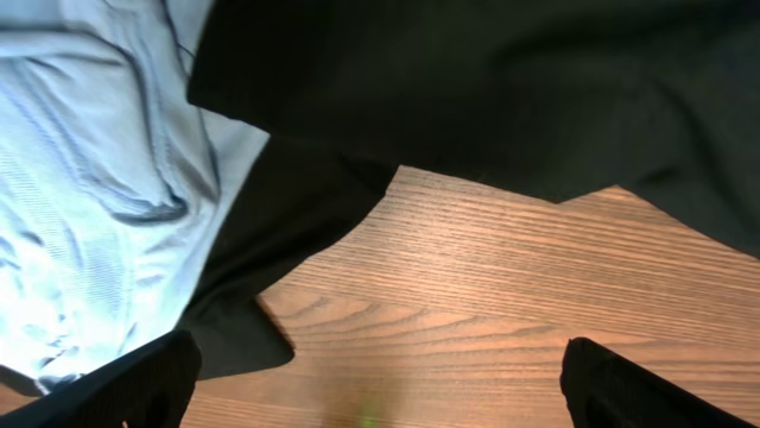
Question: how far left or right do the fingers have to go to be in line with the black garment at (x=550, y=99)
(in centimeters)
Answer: right: 7.3cm

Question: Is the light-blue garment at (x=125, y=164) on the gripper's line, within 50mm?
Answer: no

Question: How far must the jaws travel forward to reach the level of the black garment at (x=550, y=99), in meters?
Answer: about 0.100m

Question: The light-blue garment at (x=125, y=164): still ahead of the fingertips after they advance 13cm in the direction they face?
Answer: no

